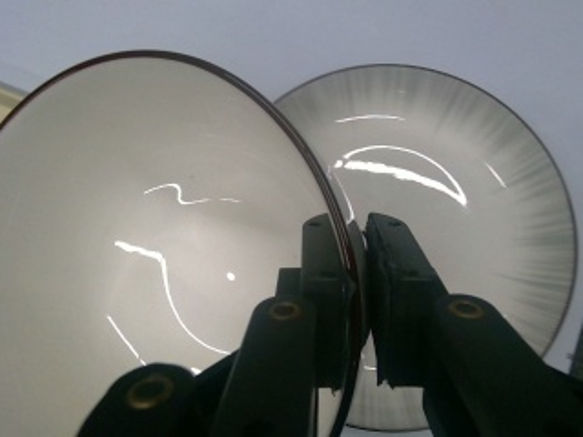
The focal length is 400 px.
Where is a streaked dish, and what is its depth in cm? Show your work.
Position in the image: (469, 226)
Endpoints: (311, 82), (575, 265)
Size in the image = √((575 − 311)² + (265 − 82)²) = 321 px
True size ≈ 17.0 cm
Depth = focal length × true size ÷ size in the image = 400 × 17.0 ÷ 321 = 21.2 cm
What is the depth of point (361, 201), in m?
0.23
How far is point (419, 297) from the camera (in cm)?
7.4
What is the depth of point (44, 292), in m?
0.16
